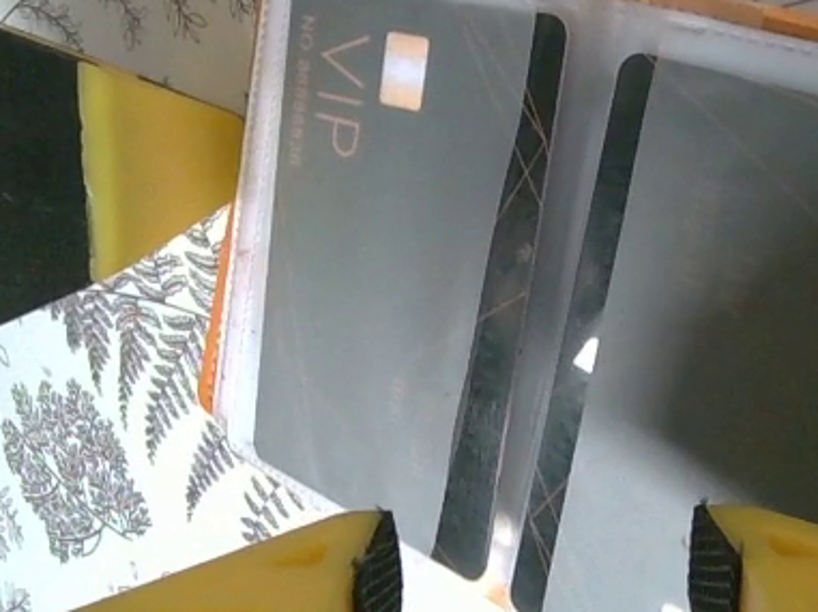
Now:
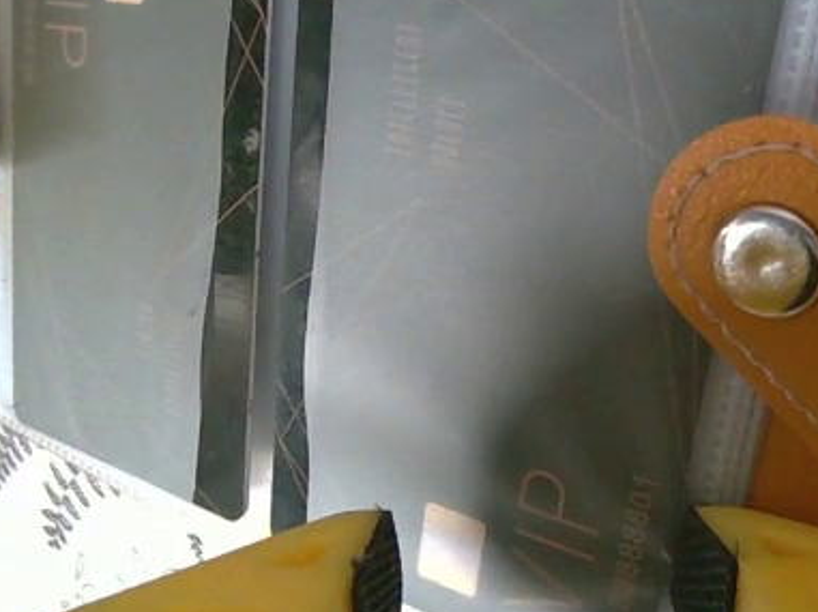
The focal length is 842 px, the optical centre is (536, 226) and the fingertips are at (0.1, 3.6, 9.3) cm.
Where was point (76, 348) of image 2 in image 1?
[322, 404]
